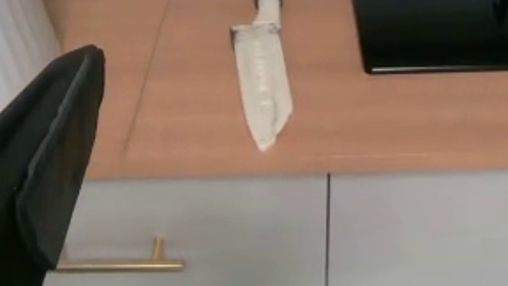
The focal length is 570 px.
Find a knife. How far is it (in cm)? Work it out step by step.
Pixel: (261, 75)
Edges: (237, 56), (280, 52)
Apparent size = √((280 − 237)² + (56 − 52)²) = 43 px
Real size ≈ 3.8 cm
Distance from the camera = focal length × real size / apparent size = 570 × 3.8 / 43 = 50.4 cm
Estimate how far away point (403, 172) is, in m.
0.435
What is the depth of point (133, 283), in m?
0.565
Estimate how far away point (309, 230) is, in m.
0.498
